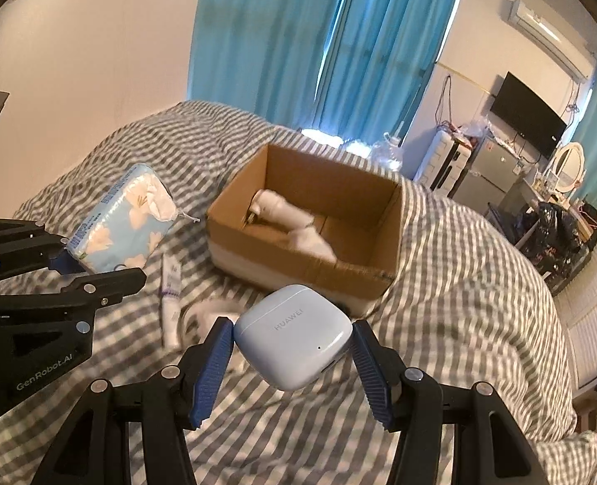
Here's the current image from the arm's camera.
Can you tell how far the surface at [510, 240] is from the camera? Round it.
It's about 118 cm away.

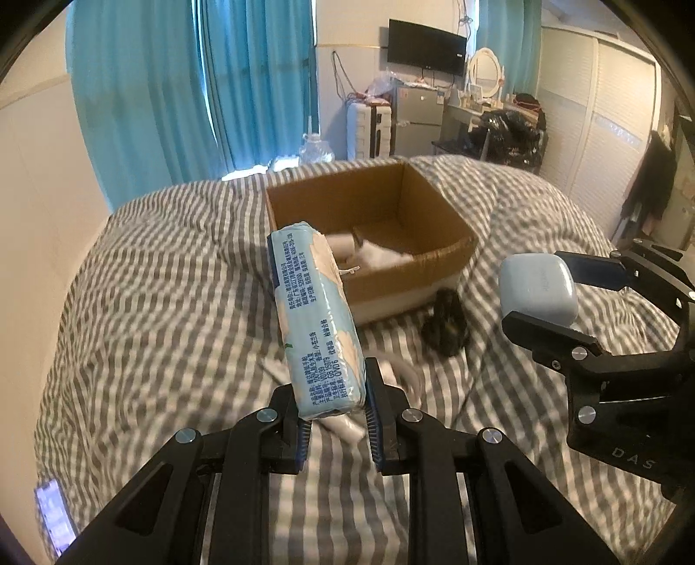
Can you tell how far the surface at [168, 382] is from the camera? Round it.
It's about 20 cm away.

